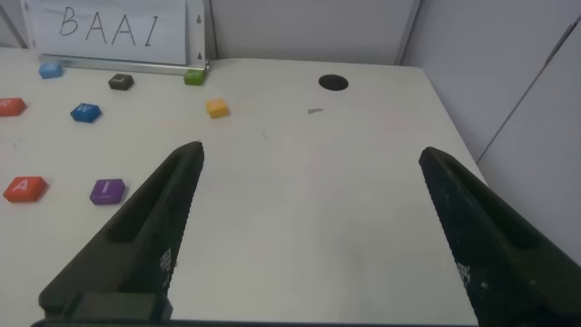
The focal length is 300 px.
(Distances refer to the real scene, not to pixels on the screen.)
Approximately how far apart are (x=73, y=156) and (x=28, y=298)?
201 millimetres

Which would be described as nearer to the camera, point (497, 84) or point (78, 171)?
point (78, 171)

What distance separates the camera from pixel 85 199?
1.202 ft

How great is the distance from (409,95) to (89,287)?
1.941 feet

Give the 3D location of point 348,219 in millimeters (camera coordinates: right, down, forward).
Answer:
(74, 65, 365)

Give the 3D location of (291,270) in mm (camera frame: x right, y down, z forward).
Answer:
(4, 111, 317)

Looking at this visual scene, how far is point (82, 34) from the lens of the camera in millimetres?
559

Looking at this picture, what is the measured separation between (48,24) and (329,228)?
64.6 centimetres

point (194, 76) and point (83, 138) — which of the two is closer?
point (83, 138)

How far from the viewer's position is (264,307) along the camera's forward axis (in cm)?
29.0

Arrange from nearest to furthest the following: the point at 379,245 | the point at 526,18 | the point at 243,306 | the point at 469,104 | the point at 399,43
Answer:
the point at 243,306
the point at 379,245
the point at 526,18
the point at 469,104
the point at 399,43

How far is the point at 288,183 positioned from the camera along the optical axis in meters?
0.399

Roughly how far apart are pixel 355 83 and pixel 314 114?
0.456 ft

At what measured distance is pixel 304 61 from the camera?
2.082 ft

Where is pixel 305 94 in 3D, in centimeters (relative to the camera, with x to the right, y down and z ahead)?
(3.2, -13.5, 54.8)

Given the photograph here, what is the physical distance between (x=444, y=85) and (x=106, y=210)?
1.967 feet

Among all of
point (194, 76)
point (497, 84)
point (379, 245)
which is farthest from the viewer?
point (194, 76)

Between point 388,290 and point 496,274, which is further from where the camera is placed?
point 388,290

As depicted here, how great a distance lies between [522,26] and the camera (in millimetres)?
387

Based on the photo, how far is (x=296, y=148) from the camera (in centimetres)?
44.8

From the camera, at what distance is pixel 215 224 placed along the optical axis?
1.153 ft

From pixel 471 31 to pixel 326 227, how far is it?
415 mm

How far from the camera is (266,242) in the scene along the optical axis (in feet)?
1.110
